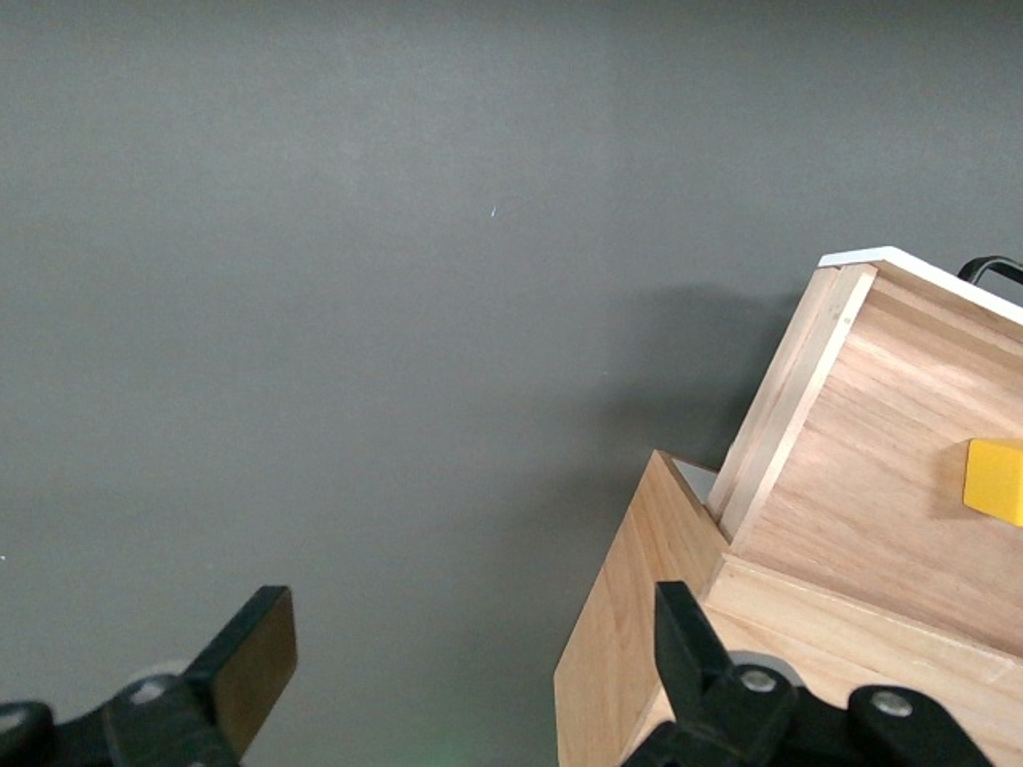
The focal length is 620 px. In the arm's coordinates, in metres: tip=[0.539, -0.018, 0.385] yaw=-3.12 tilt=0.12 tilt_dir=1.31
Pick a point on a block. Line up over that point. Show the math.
Block: at (993, 491)
Where the gripper would land: (519, 372)
Gap right in the image ≈ 0.326 m
Gap up in the image ≈ -0.064 m
Image right, in the arm's axes = (cos(yaw), sin(yaw)) = (cos(-3.12), sin(-3.12)) = (-1.000, -0.022)
Image up, in the arm's axes = (-sin(yaw), cos(yaw)) = (0.022, -1.000)
Move = gap right × image right + gap up × image up = 0.326 × (-1.000, -0.022) + (-0.064) × (0.022, -1.000) = (-0.327, 0.057) m
Target = tip + move = (0.539, -0.018) + (-0.327, 0.057) = (0.212, 0.039) m
Distance to move = √((-0.327)² + 0.057²) = 0.332 m
Lined up before the move (within 0.02 m)? 0.332 ≥ 0.02, so no
